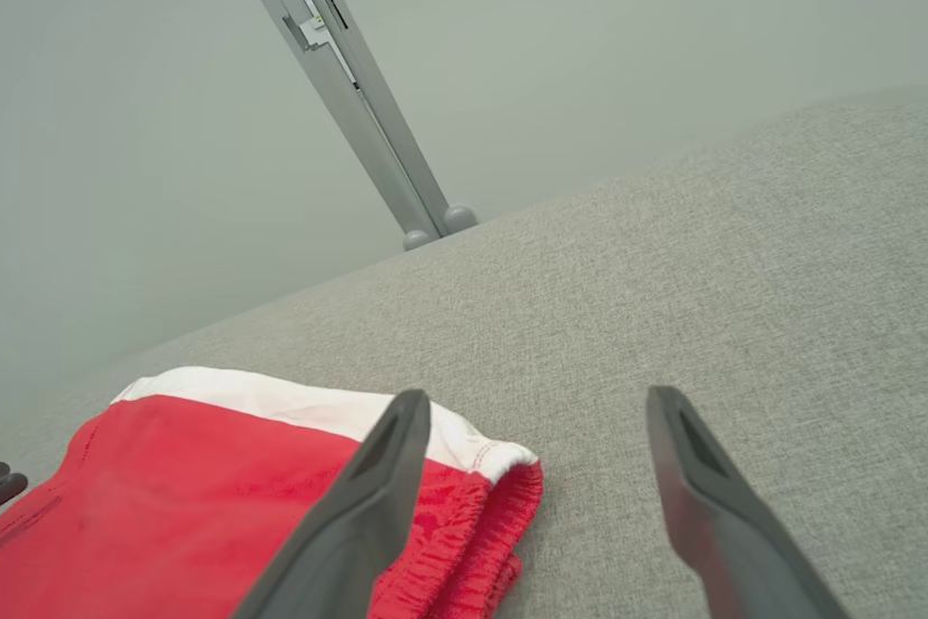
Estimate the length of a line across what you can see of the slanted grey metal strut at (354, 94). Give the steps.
Physical span ≈ 6.9 cm
Endpoints: (328, 110), (383, 78)
Apparent span = √((383 − 328)² + (110 − 78)²) = 64 px
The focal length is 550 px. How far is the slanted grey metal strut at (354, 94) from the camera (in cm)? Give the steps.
Depth = focal length × physical span ÷ apparent span = 550 × 6.9 ÷ 64 = 59.3 cm
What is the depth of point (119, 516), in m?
0.227
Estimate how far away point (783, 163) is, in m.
0.296
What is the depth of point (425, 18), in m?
0.549
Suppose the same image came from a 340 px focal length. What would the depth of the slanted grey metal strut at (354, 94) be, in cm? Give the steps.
Depth = focal length × physical span ÷ apparent span = 340 × 6.9 ÷ 64 = 36.7 cm
